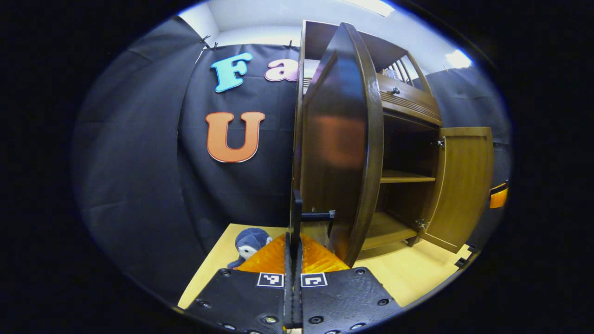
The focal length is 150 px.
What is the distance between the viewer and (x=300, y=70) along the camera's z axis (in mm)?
297

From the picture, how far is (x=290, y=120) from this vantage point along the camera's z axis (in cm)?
69.2

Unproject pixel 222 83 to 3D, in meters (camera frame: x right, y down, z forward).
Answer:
(-0.389, -0.517, 0.601)

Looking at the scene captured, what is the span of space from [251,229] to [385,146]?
724mm

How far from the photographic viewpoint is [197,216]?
64.7cm

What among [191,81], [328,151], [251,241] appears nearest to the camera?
[328,151]

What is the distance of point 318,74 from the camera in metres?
0.200

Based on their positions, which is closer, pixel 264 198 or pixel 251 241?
pixel 251 241

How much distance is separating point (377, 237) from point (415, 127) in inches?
19.02

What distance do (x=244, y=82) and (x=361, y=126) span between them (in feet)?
2.591

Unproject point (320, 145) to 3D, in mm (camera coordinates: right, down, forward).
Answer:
(36, -37, 206)

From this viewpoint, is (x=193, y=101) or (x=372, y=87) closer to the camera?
(x=372, y=87)

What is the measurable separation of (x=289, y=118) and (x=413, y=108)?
0.552 meters

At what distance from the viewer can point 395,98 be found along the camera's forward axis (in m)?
0.310

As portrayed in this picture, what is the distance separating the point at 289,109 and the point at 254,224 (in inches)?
27.38

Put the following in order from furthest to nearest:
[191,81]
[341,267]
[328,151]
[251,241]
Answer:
[191,81], [251,241], [328,151], [341,267]

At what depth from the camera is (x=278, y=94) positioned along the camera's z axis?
2.212 ft

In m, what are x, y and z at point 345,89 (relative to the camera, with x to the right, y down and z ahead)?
(0.050, -0.089, 0.122)

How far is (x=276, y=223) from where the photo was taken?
0.729 metres

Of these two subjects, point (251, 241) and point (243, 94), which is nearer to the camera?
point (251, 241)

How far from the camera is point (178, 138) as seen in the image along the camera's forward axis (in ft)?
1.850

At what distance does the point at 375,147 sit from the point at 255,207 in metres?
0.704

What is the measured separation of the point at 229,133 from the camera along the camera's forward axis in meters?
0.650
